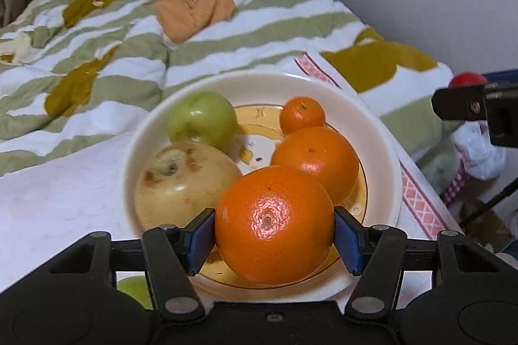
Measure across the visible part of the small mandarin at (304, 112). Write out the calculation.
Actual size ~ 3.5 cm
Opposite edges: (279, 118), (322, 108)
Size in the image = sqrt((322 - 279)**2 + (118 - 108)**2) = 44 px
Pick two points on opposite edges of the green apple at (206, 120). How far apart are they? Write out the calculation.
Actual size ~ 5.5 cm
Opposite edges: (168, 113), (239, 126)
Size in the image = sqrt((239 - 168)**2 + (126 - 113)**2) = 72 px
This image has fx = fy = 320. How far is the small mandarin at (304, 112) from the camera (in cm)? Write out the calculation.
Depth = focal length * actual size / size in the image = 320 * 3.5 / 44 = 25.5 cm
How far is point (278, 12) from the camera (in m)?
0.751
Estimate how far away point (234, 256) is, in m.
0.127
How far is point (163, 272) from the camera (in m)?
0.076
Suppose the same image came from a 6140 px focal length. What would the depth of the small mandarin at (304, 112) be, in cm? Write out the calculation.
Depth = focal length * actual size / size in the image = 6140 * 3.5 / 44 = 488.4 cm
